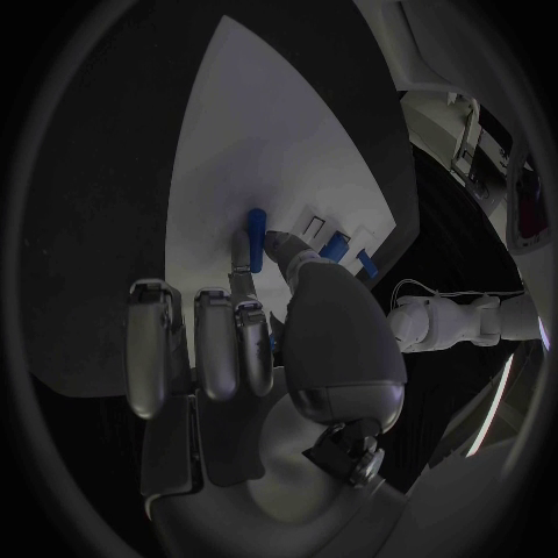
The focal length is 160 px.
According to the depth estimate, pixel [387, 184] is 17.2 cm from the camera.
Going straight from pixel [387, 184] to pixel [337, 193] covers 10.8 cm.
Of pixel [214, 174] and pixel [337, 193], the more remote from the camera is pixel [337, 193].
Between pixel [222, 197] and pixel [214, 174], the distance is 1.5 cm.
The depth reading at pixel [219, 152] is 7.8 cm.
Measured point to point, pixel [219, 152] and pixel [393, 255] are 55.6 cm apart.
